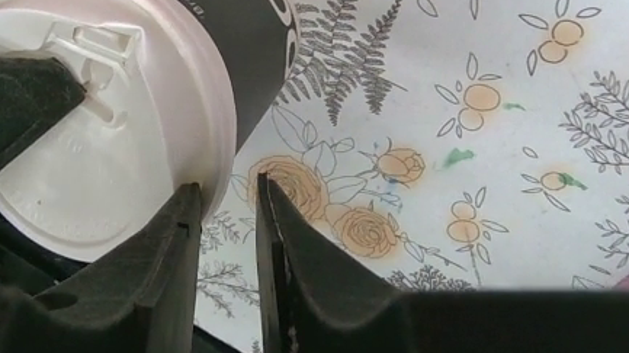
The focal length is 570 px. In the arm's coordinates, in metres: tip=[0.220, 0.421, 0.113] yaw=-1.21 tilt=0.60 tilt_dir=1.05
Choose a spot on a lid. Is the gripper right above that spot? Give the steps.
Lid: pixel (153, 128)
Where the gripper would land: (333, 72)
Offset right in the image: about -0.017 m
Offset up in the image: about 0.019 m, after correcting for the viewing angle (in raw pixels, the point is below the landing spot)
Image right, in the arm's axes = (cos(yaw), sin(yaw)) = (cos(-1.21), sin(-1.21)) = (0.353, -0.936)
Image up, in the arm's axes = (-sin(yaw), cos(yaw)) = (0.936, 0.353)
Move = offset right * image right + offset up * image up = -0.017 * (0.353, -0.936) + 0.019 * (0.936, 0.353) = (0.012, 0.023) m
New position = tip + move = (0.220, 0.421) + (0.012, 0.023) = (0.232, 0.444) m
Distance to move = sqrt(0.012^2 + 0.023^2) = 0.026 m
Lined up (within 0.02 m)? 0.026 >= 0.02, so no
